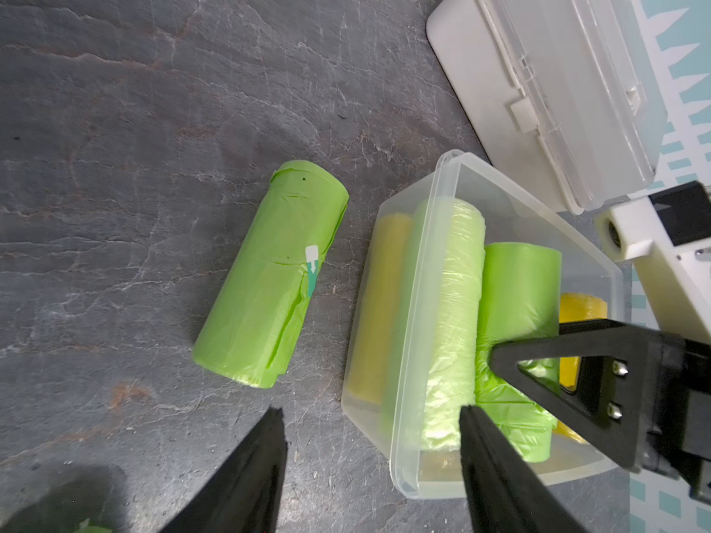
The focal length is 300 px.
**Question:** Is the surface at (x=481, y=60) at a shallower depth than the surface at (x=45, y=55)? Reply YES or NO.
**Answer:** NO.

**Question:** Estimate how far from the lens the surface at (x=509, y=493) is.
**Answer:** 6.4cm.

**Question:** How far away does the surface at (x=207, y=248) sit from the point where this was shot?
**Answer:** 19.3cm.

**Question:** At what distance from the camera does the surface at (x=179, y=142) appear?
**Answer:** 18.8cm.

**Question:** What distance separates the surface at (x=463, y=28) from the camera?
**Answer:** 27.6cm.

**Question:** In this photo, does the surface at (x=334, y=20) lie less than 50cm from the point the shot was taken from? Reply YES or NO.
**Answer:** YES.

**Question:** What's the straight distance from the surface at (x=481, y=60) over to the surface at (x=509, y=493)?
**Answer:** 33.4cm.

